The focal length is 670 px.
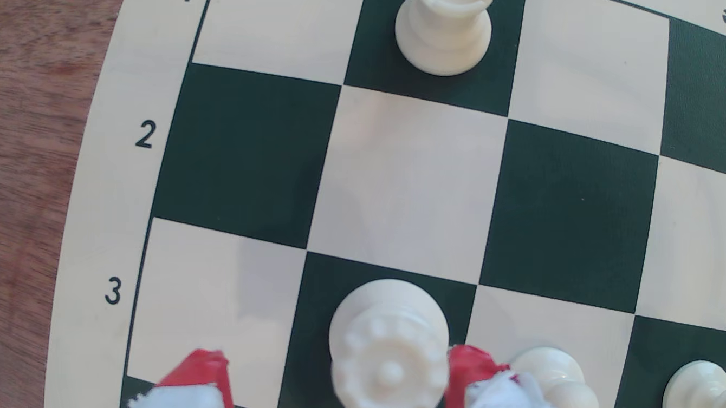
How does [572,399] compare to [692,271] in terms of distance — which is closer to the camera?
[572,399]

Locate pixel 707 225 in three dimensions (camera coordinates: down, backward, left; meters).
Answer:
(0.004, -0.140, -0.081)

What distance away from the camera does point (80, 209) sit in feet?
0.486

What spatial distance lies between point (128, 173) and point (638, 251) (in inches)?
4.67

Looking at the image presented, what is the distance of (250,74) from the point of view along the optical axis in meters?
0.149

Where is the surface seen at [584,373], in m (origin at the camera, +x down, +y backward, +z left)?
(0.037, -0.138, -0.049)

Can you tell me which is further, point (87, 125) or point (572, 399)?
point (87, 125)

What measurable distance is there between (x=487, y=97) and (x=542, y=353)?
57 millimetres

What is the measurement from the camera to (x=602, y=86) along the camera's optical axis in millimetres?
144

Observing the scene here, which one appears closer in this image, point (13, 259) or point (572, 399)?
point (572, 399)

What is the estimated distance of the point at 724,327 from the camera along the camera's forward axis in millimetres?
137

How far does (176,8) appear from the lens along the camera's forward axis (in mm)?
152

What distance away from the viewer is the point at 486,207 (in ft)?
0.469

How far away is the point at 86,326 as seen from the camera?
0.476 feet

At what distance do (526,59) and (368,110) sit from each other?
0.125 ft

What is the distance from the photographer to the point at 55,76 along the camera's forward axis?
0.501 feet

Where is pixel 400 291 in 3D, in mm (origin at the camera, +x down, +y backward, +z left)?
(18, -137, -8)

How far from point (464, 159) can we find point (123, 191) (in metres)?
0.078

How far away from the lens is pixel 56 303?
14.6 cm

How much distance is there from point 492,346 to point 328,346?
0.035 m
